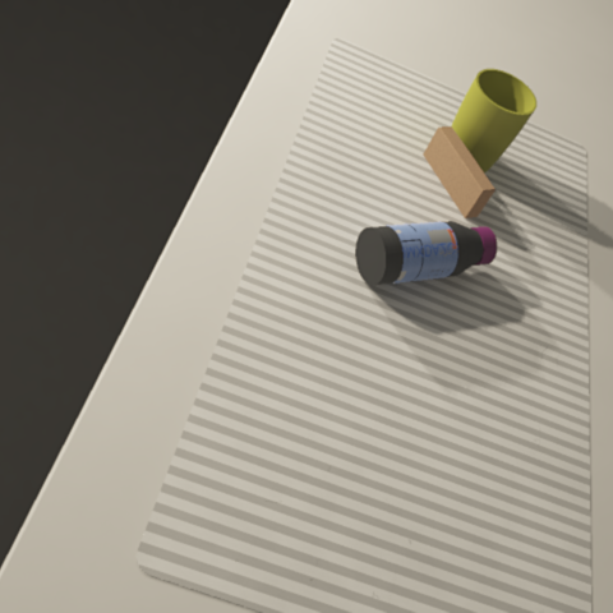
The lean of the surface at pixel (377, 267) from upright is 0 degrees.
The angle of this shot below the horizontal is 48 degrees.
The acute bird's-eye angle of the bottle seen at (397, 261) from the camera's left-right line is 22 degrees.
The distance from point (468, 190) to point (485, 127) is 5.7 centimeters.
